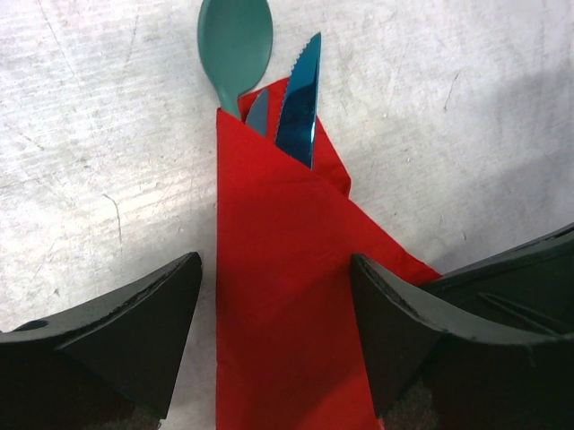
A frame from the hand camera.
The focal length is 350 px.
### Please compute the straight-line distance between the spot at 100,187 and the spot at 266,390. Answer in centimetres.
approx. 11.1 centimetres

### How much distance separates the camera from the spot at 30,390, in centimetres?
approx. 5.6 centimetres

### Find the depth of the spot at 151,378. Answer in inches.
approx. 3.9 inches

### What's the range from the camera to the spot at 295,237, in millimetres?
approx. 150 millimetres

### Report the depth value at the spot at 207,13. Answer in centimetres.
approx. 14.9 centimetres

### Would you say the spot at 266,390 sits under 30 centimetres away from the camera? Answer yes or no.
yes

